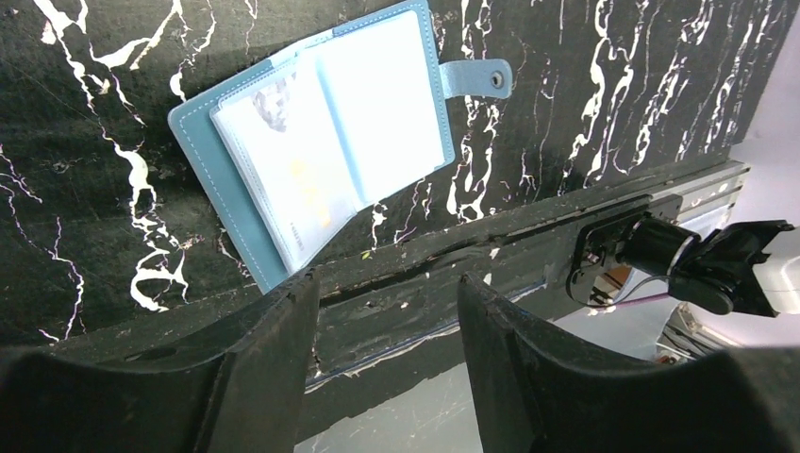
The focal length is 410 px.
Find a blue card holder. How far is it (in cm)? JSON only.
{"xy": [318, 131], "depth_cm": 21.2}
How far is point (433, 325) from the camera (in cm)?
35.7
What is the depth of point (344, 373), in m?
0.315
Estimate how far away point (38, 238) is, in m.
0.177
